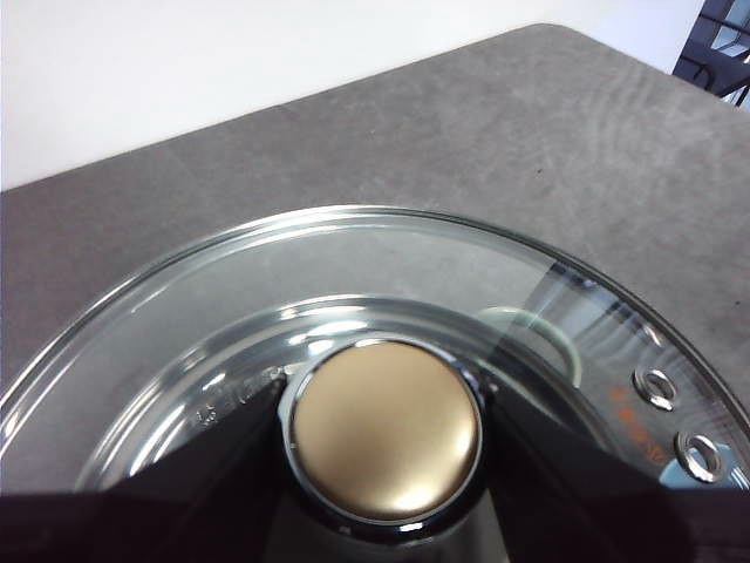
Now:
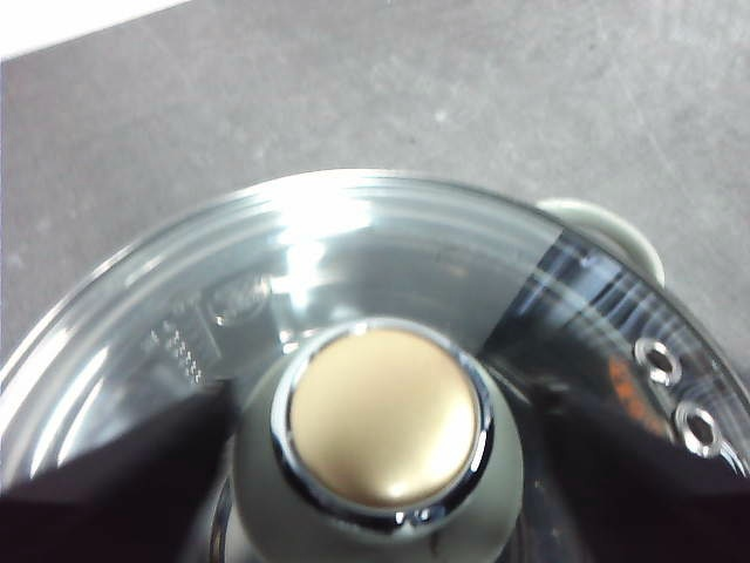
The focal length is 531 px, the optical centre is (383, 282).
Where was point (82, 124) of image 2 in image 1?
[114, 233]
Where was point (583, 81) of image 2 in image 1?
[532, 199]
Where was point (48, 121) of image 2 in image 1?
[84, 230]
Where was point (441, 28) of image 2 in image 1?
[416, 154]
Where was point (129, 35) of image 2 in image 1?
[154, 158]
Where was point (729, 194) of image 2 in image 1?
[654, 293]
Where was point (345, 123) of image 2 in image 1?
hidden
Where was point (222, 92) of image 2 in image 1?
[233, 206]
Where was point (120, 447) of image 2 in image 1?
on the gripper
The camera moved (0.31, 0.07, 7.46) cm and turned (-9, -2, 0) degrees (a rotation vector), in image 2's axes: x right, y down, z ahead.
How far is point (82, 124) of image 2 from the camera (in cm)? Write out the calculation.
Same point in image 1: (114, 233)
Lens distortion: small
Without the rotation = (114, 233) rotated by (9, 2, 0) degrees = (130, 149)
Parallax in x = 130 - 82 = 48 px
Pixels from centre = 130 - 383 = -253 px
Depth = (focal length × move right - pixels from centre × move ahead) / parallax = (531 × 0.31 - (-253) × 7.46) / 48 = (164.61 - (-1887.38)) / 48 = 2051.99 / 48 = 42.7 cm
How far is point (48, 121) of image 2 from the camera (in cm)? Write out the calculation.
Same point in image 1: (84, 230)
Lens distortion: small
Without the rotation = (84, 230) rotated by (9, 2, 0) degrees = (100, 146)
Parallax in x = 100 - 48 = 52 px
Pixels from centre = 100 - 383 = -283 px
Depth = (focal length × move right - pixels from centre × move ahead) / parallax = (531 × 0.31 - (-283) × 7.46) / 52 = (164.61 - (-2111.18)) / 52 = 2275.79 / 52 = 43.8 cm
